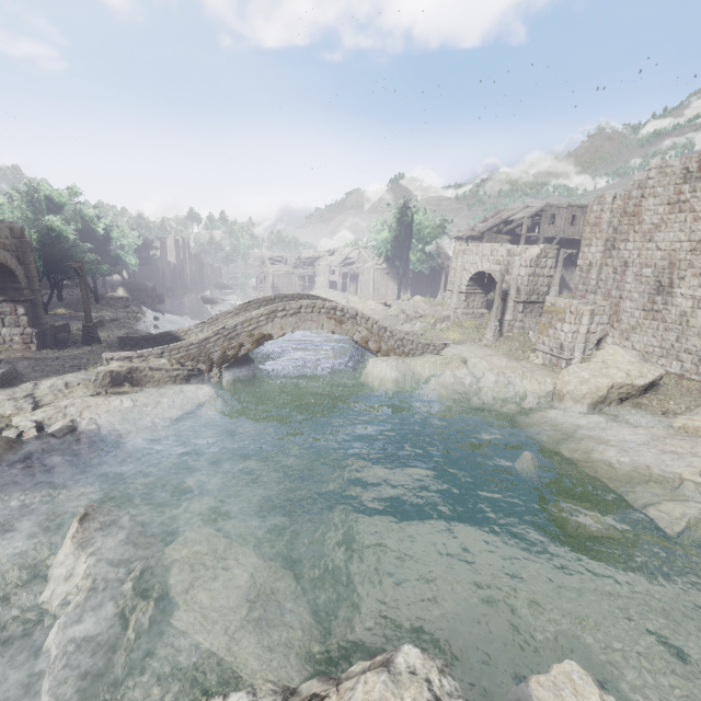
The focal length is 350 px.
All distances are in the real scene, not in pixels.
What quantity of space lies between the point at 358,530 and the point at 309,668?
3.77 metres

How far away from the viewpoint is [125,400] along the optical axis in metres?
14.2

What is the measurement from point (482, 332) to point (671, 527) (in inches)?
704

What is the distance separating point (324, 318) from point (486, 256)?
1447 centimetres

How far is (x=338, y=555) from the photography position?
9.03m

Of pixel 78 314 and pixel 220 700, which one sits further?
pixel 78 314

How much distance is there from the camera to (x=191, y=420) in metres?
14.8

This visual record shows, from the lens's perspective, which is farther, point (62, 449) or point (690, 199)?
point (690, 199)

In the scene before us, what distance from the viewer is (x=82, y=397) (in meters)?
13.9

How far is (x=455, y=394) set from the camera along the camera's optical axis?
731 inches

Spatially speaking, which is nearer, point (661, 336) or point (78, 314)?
point (661, 336)

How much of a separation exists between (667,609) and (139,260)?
7145 cm

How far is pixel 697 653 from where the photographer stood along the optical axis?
668 cm

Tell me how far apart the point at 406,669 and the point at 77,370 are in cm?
1830

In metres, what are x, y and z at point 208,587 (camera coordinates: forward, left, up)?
(7.55, 3.06, -5.11)

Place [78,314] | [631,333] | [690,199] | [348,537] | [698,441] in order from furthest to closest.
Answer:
[78,314], [631,333], [690,199], [698,441], [348,537]

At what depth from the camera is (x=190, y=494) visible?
10.9m

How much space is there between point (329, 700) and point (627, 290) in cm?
2195

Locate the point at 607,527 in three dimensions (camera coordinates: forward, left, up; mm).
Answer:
(9555, -7002, -4822)

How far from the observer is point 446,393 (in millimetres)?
18703

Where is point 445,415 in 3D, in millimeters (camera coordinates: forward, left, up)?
(16656, -4502, -3097)

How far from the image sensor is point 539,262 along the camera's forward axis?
2373 cm

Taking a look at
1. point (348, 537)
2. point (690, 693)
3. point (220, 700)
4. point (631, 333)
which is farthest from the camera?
point (631, 333)
